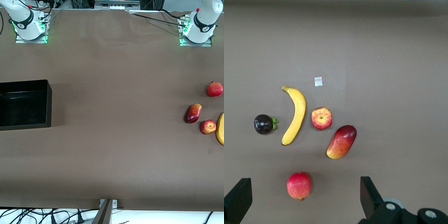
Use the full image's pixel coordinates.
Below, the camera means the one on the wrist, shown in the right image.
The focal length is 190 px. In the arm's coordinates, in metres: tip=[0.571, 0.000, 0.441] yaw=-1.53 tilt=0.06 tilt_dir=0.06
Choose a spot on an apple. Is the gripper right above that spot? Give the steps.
Apple: pixel (322, 118)
Going straight down, the gripper lands at: (316, 129)
Error right in the image ≈ 0.018 m
Error up in the image ≈ 0.031 m
Image right, in the arm's axes = (cos(yaw), sin(yaw)) = (cos(-1.53), sin(-1.53)) = (0.041, -0.999)
Image up, in the arm's axes = (-sin(yaw), cos(yaw)) = (0.999, 0.041)
Move = error right · image right + error up · image up = 0.018 · (0.041, -0.999) + 0.031 · (0.999, 0.041) = (0.032, -0.017) m
Target = tip + move = (0.571, 0.000) + (0.032, -0.017) = (0.603, -0.017) m
Length of the move = √(0.032² + (-0.017)²) = 0.036 m
Lined up (within 0.02 m)? 0.036 ≥ 0.02, so no
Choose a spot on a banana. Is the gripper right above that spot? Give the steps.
Banana: pixel (296, 114)
Going straight down, the gripper lands at: (316, 129)
Error right in the image ≈ -0.059 m
Error up in the image ≈ 0.043 m
Image right, in the arm's axes = (cos(yaw), sin(yaw)) = (cos(-1.53), sin(-1.53)) = (0.041, -0.999)
Image up, in the arm's axes = (-sin(yaw), cos(yaw)) = (0.999, 0.041)
Move = error right · image right + error up · image up = -0.059 · (0.041, -0.999) + 0.043 · (0.999, 0.041) = (0.041, 0.061) m
Target = tip + move = (0.571, 0.000) + (0.041, 0.061) = (0.612, 0.061) m
Length of the move = √(0.041² + 0.061²) = 0.073 m
Lined up (within 0.02 m)? 0.073 ≥ 0.02, so no
